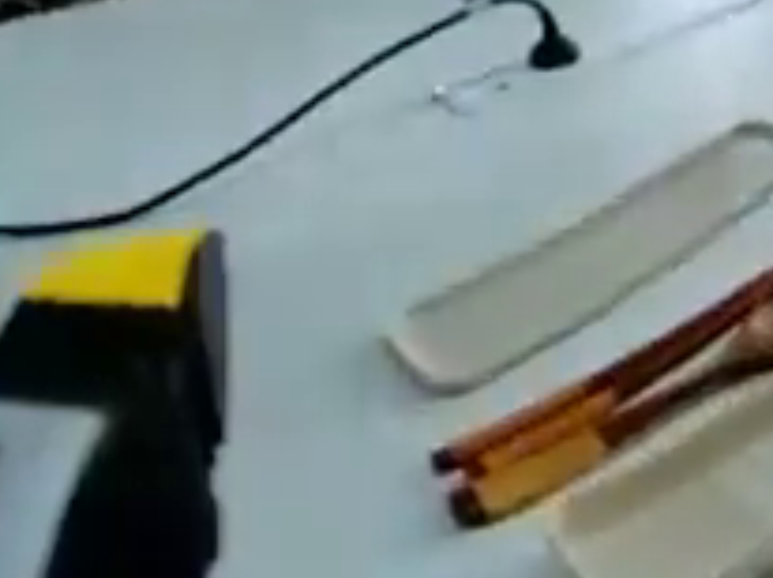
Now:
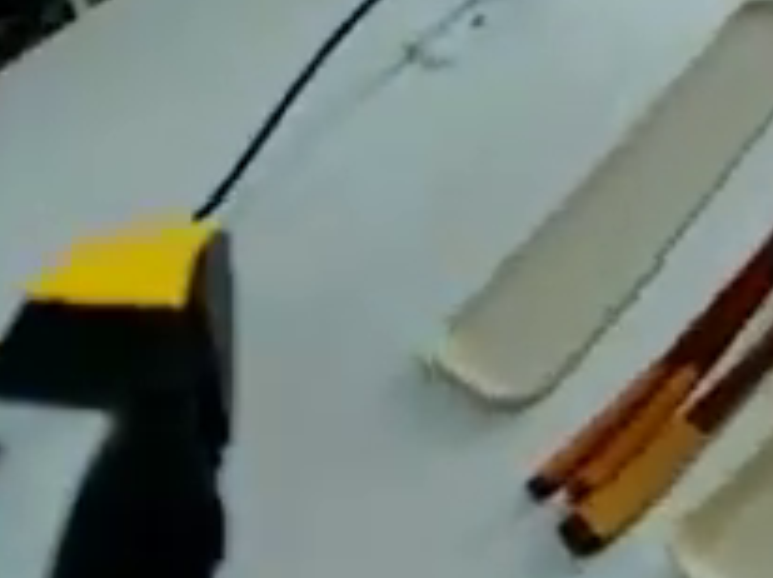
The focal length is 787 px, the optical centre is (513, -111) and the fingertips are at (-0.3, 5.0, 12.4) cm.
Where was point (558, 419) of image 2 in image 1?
[476, 410]
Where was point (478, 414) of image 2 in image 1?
[408, 392]
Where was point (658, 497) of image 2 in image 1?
[555, 490]
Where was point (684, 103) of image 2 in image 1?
[667, 188]
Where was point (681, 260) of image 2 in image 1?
[629, 308]
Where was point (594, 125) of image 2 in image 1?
[582, 189]
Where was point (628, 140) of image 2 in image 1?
[611, 205]
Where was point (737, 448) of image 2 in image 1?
[636, 460]
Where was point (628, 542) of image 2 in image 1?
[516, 521]
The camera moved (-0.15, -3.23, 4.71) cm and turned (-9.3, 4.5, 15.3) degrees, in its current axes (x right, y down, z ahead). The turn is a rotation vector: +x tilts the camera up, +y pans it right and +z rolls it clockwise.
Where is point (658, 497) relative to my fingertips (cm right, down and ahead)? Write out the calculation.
In image 1: (555, 490)
Lens distortion: too large to triangulate
Depth ≈ 18.4 cm
Right of the camera ≈ 4.4 cm
Down from the camera ≈ 18.6 cm
From the fingertips = (right, down, depth) - fingertips = (4.4, 18.6, 18.4) - (-0.3, 5.0, 12.4) = (4.7, 13.6, 6.0) cm
Between the fingers? no
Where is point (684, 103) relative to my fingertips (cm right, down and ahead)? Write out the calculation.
In image 1: (667, 188)
Lens distortion: too large to triangulate
Depth ≈ 35.5 cm
Right of the camera ≈ 8.1 cm
Down from the camera ≈ 10.1 cm
From the fingertips = (right, down, depth) - fingertips = (8.1, 10.1, 35.5) - (-0.3, 5.0, 12.4) = (8.4, 5.1, 23.1) cm
Between the fingers? no
